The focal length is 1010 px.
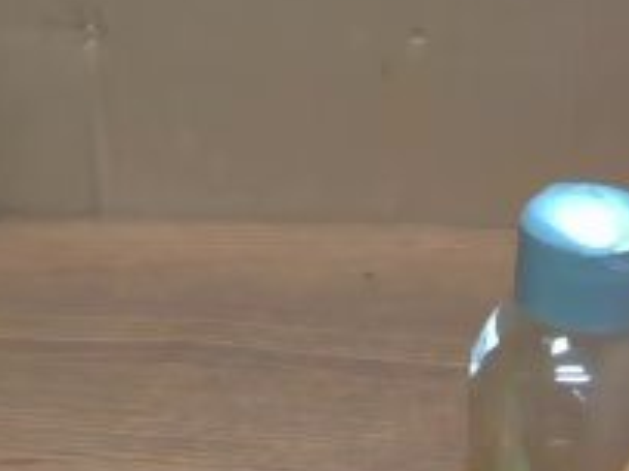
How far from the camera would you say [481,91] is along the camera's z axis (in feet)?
1.974

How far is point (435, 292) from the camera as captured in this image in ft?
1.821

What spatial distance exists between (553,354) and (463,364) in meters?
0.250

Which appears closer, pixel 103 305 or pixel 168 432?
pixel 168 432

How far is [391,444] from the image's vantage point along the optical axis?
43.1 cm

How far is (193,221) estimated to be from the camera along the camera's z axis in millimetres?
637

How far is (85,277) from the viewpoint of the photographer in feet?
1.856

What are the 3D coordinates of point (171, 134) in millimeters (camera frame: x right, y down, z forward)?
(-89, -62, 620)

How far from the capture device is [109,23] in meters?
0.593

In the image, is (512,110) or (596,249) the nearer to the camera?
(596,249)

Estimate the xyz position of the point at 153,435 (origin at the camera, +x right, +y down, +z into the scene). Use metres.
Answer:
(-0.070, 0.087, 0.430)

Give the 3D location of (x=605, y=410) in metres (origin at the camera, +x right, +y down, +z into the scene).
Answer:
(0.065, 0.040, 0.247)

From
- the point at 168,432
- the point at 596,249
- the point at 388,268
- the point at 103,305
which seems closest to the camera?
the point at 596,249

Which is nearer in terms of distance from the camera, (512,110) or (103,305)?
(103,305)

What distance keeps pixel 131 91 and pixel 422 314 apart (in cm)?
22.3

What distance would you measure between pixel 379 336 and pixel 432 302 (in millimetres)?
48

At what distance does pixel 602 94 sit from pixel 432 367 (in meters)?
0.207

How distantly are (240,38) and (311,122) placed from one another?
0.215ft

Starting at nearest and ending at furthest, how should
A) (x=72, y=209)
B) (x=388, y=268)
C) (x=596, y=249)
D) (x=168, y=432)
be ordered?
(x=596, y=249) → (x=168, y=432) → (x=388, y=268) → (x=72, y=209)

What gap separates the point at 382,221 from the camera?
0.637m

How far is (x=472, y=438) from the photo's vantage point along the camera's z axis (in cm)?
26.0

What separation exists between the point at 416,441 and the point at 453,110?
9.32 inches

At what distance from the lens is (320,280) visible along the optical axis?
1.862 feet
